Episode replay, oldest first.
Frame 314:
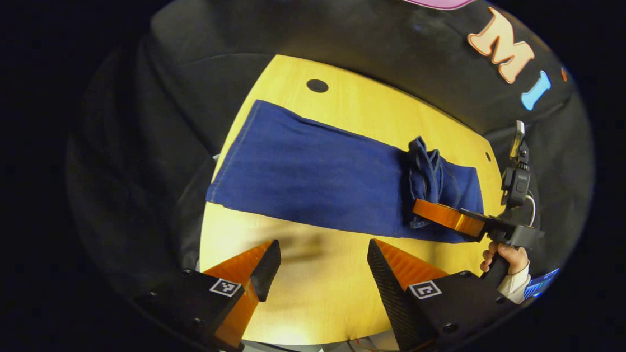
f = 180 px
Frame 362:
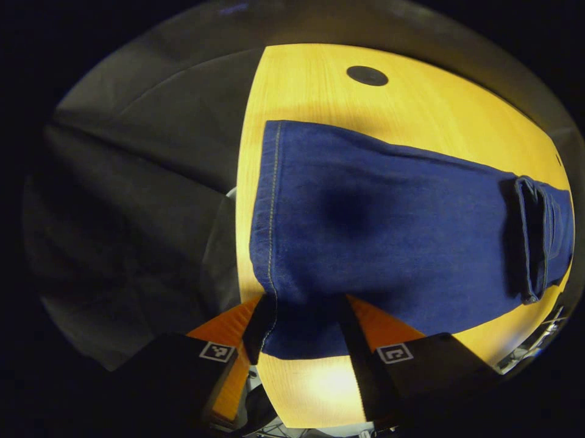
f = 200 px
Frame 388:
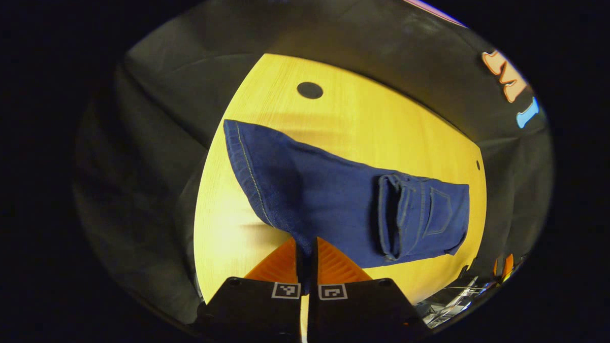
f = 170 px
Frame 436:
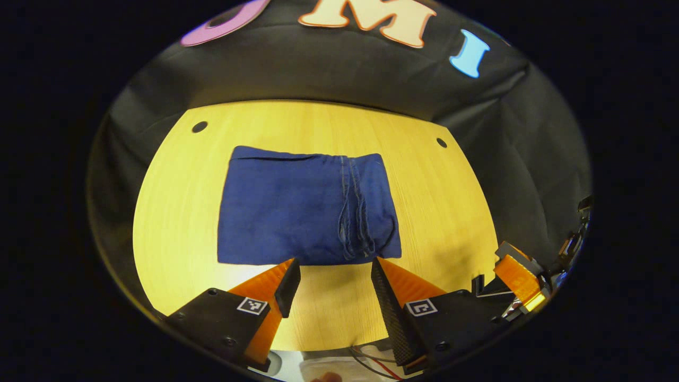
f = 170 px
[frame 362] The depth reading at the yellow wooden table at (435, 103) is 15.9 centimeters.
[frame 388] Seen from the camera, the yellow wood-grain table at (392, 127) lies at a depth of 31.2 centimeters.
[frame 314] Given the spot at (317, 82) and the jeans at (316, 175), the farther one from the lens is the spot at (317, 82).
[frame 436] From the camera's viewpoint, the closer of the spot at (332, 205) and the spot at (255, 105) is the spot at (332, 205).
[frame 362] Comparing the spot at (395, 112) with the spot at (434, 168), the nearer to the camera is the spot at (434, 168).
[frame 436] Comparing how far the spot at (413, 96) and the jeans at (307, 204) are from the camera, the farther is the spot at (413, 96).
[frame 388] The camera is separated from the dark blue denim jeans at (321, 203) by 22.8 centimeters.
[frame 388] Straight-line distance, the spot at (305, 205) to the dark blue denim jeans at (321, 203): 2.5 centimeters.
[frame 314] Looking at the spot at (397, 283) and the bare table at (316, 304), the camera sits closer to the spot at (397, 283).
